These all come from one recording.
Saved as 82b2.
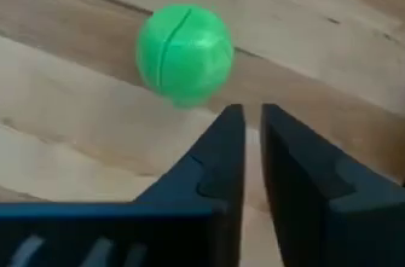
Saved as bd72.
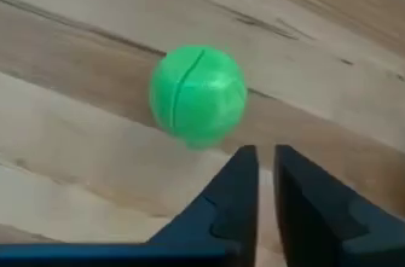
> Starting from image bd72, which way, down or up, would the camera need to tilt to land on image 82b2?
down
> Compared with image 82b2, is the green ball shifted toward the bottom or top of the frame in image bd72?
bottom
